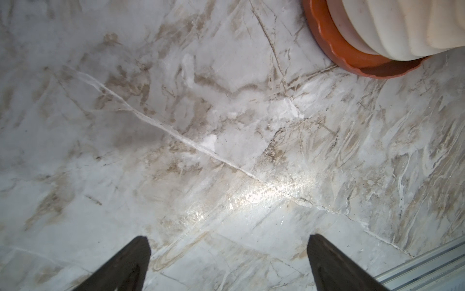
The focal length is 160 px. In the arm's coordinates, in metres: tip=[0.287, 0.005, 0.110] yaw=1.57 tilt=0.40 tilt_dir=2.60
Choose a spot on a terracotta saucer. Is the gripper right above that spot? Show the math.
Terracotta saucer: at (372, 66)
Spot straight below the gripper: (211, 185)
Gap right in the image ≈ 0.194 m
Gap up in the image ≈ 0.131 m
Image right, in the arm's axes = (cos(yaw), sin(yaw)) = (cos(1.57), sin(1.57)) = (0.001, 1.000)
Image up, in the arm's axes = (-sin(yaw), cos(yaw)) = (-1.000, 0.001)
Move = gap right × image right + gap up × image up = 0.194 × (0.001, 1.000) + 0.131 × (-1.000, 0.001) = (-0.131, 0.194) m
New position = tip + move = (0.287, 0.005) + (-0.131, 0.194) = (0.156, 0.199) m
Length of the move = √((-0.131)² + 0.194²) = 0.234 m
Lined up (within 0.02 m)? 0.234 ≥ 0.02, so no
